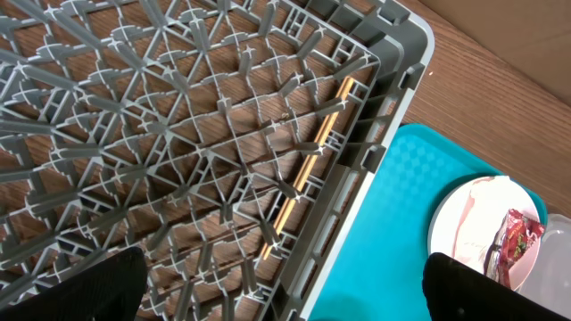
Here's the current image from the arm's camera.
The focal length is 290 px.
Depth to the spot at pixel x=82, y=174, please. It's about 33.9 cm away.
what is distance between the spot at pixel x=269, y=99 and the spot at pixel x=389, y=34 They're about 15.9 cm apart.
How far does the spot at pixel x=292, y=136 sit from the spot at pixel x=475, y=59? 30.4 cm
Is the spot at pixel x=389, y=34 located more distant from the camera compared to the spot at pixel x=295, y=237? No.
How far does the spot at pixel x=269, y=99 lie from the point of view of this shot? I'd estimate 37.2 cm.
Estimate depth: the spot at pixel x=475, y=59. Its depth is about 42.7 cm.
